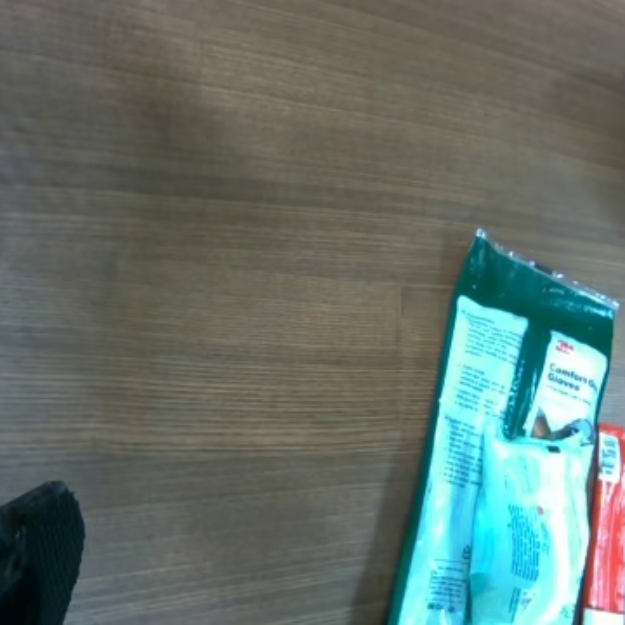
### I need to know whether the barcode located at column 610, row 445 is less than 20 cm from the hand's fingertips. (yes/no)
no

### How much reach is still needed along the approach axis to get level with the packet located at column 530, row 327?
26 cm in the pointing direction.

### The gripper must shift which way to line up with the packet located at column 530, row 327, left or right?
The packet located at column 530, row 327? right.

